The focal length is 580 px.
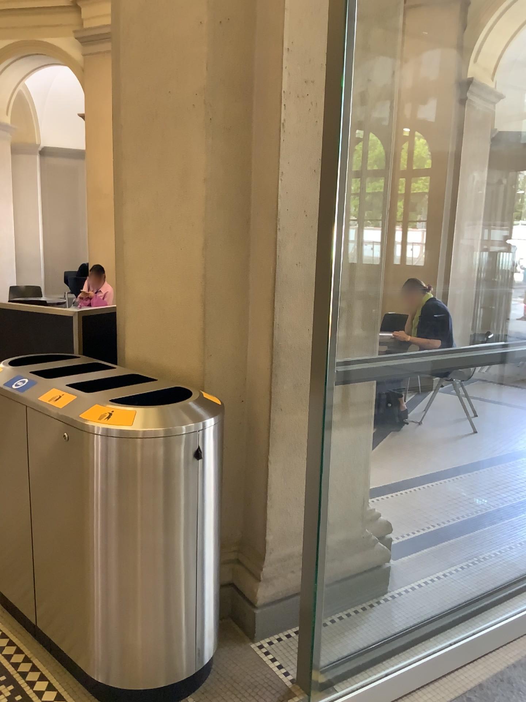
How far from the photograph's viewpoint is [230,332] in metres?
2.33

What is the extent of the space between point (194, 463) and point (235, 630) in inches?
34.9

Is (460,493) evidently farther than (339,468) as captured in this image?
Yes

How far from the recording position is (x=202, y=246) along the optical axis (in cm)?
223

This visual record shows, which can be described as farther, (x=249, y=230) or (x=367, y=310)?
(x=367, y=310)

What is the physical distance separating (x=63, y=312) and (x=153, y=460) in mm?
1390

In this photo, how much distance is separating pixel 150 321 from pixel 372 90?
129cm

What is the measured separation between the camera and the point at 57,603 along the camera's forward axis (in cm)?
212

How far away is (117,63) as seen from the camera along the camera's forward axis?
2.42 m

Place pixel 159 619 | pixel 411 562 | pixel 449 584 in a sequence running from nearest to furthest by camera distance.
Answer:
pixel 159 619, pixel 449 584, pixel 411 562

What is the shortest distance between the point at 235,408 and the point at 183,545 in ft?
2.20

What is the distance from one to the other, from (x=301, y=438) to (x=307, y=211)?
0.89 metres

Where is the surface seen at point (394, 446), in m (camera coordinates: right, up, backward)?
(1.02, -0.76, -4.55)

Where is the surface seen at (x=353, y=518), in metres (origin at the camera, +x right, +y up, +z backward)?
(0.40, -0.76, -2.62)

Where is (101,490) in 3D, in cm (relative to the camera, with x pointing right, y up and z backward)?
(-50, -43, -178)

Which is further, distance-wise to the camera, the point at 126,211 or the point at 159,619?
the point at 126,211

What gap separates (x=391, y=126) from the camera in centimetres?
235

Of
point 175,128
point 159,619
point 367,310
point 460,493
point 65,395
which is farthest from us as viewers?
point 460,493

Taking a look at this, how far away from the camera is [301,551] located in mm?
2281

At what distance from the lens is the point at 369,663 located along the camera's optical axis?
2.18 metres

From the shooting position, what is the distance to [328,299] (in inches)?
67.7

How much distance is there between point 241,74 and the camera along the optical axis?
216 centimetres

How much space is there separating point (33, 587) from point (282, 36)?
2.25 m
